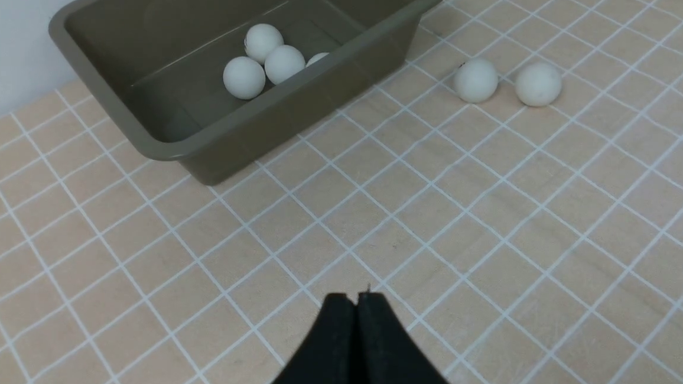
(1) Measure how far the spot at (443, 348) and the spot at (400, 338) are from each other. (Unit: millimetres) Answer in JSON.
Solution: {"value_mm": 304}
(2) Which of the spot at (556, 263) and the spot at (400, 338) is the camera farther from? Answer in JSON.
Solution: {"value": "spot at (556, 263)"}
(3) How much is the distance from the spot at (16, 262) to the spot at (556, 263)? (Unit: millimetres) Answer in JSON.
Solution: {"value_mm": 435}
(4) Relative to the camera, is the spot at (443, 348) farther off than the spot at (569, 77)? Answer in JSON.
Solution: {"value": false}
